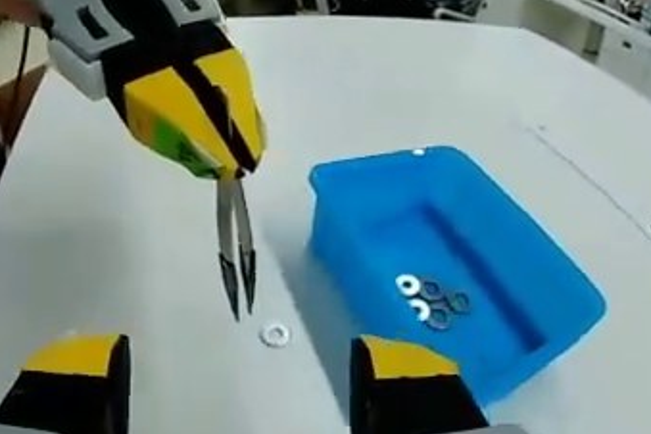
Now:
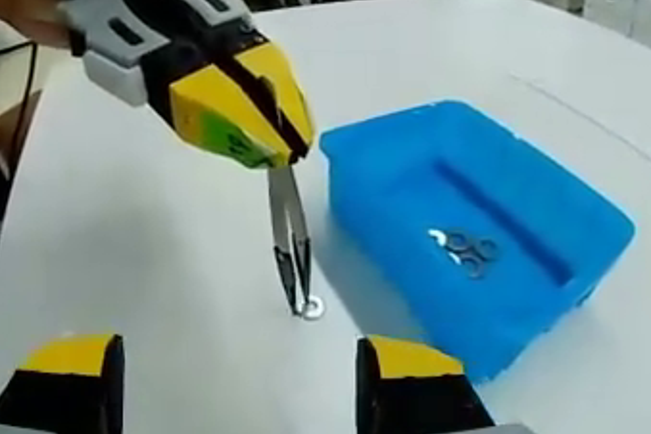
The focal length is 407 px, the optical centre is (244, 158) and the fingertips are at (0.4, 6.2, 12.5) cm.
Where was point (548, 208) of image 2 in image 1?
[525, 269]
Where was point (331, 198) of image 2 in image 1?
[312, 233]
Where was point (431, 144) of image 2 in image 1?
[420, 190]
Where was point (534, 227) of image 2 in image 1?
[510, 287]
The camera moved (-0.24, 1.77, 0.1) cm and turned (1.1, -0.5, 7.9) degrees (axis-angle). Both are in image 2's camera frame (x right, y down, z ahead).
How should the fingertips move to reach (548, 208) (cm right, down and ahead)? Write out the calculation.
Match in image 1: (525, 269)
Lens distortion: too large to triangulate
Depth by eye ≈ 19.5 cm
Right of the camera ≈ 18.4 cm
Down from the camera ≈ 3.0 cm
Offset = (right, down, depth) - fingertips = (18.4, 3.0, 19.5) - (0.4, 6.2, 12.5) = (18.0, -3.2, 7.0) cm
Would closing now pinch that exact spot? no
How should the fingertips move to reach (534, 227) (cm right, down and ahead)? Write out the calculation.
Match in image 1: (510, 287)
Lens distortion: too large to triangulate
Depth by eye ≈ 20.6 cm
Right of the camera ≈ 18.3 cm
Down from the camera ≈ 4.4 cm
Offset = (right, down, depth) - fingertips = (18.3, 4.4, 20.6) - (0.4, 6.2, 12.5) = (17.9, -1.8, 8.1) cm
Would closing now pinch that exact spot? no
